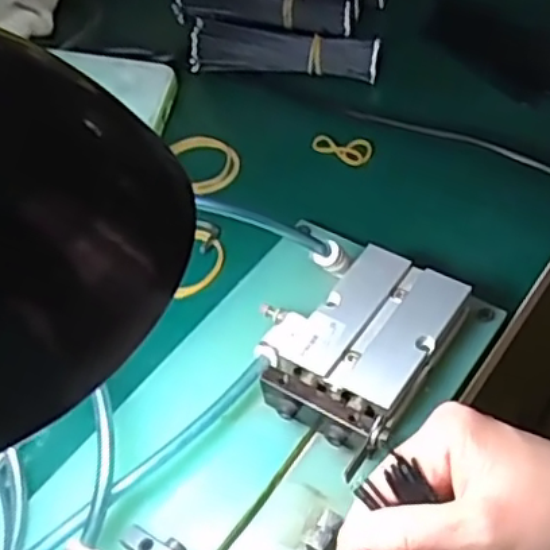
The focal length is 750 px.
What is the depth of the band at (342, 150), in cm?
43.3
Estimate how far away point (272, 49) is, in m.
0.460
